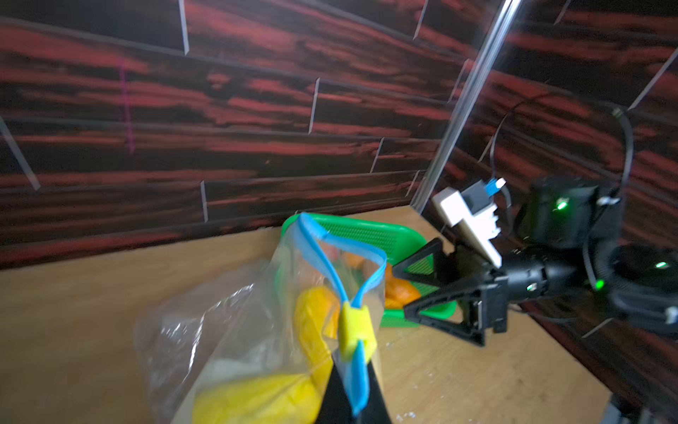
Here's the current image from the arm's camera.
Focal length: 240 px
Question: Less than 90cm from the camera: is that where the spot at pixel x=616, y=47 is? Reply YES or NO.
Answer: YES

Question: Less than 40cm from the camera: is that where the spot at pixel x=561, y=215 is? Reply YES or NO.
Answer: YES

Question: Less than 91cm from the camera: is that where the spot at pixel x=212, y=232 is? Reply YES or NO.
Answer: YES

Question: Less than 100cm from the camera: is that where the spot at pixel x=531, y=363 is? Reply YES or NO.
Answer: YES

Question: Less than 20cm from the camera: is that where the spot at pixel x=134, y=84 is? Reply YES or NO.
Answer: NO

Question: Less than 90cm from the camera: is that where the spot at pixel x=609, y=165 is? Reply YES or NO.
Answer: YES

